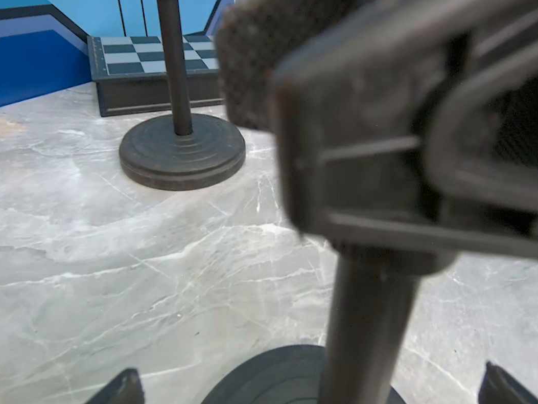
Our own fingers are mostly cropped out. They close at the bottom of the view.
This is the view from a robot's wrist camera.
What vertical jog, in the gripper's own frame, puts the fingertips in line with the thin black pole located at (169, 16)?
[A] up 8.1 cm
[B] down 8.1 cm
[A]
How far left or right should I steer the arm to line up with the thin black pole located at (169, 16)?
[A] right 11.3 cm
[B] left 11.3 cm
[B]
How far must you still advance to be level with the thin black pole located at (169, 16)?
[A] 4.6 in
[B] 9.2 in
[B]
